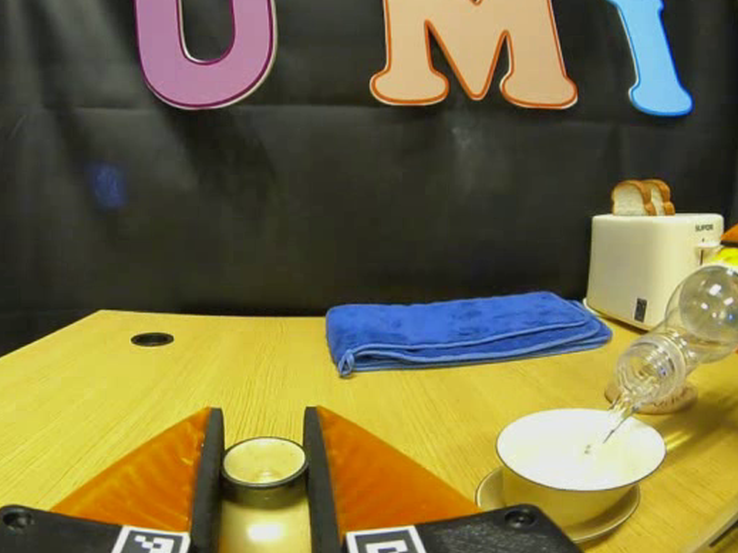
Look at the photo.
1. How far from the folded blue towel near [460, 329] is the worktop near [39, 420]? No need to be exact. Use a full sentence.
Measured point to point, the worktop near [39, 420] and the folded blue towel near [460, 329] are 45 centimeters apart.
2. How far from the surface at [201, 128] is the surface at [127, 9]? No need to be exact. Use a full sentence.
Measured point to point, the surface at [127, 9] and the surface at [201, 128] are 27 centimeters apart.
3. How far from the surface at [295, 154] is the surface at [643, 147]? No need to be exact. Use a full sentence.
Measured point to point, the surface at [643, 147] and the surface at [295, 154] are 59 centimeters apart.
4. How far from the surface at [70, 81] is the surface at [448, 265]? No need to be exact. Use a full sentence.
Measured point to point, the surface at [448, 265] and the surface at [70, 81] are 66 centimeters apart.
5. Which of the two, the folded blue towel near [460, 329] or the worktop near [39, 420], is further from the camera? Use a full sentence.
Between the folded blue towel near [460, 329] and the worktop near [39, 420], the object deeper in the scene is the folded blue towel.
